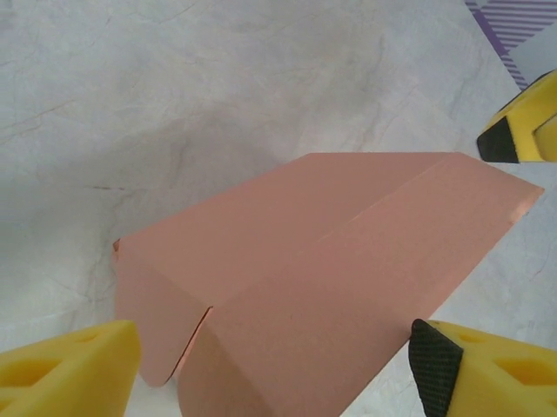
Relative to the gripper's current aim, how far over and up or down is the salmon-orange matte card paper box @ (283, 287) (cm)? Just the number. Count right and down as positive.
+0.2, -0.7
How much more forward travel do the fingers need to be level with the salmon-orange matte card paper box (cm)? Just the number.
1.4
